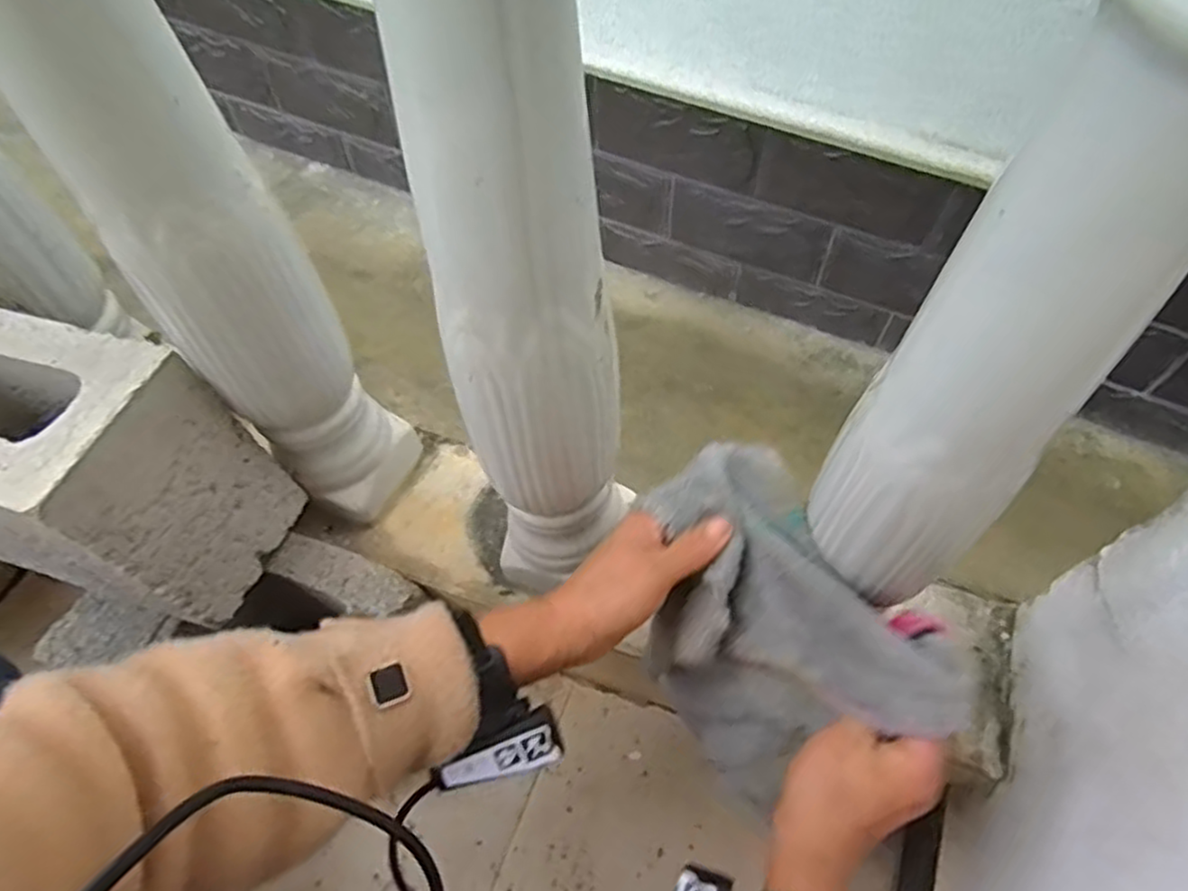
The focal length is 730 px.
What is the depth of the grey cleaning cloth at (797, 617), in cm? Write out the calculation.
Opposite edges: (711, 442), (945, 738)
Physical size ≈ 24.7 cm
Size in the image = √((945 − 711)² + (738 − 442)²) = 377 px
Distance from the camera = focal length × physical size / size in the image = 730 × 24.7 / 377 = 47.8 cm
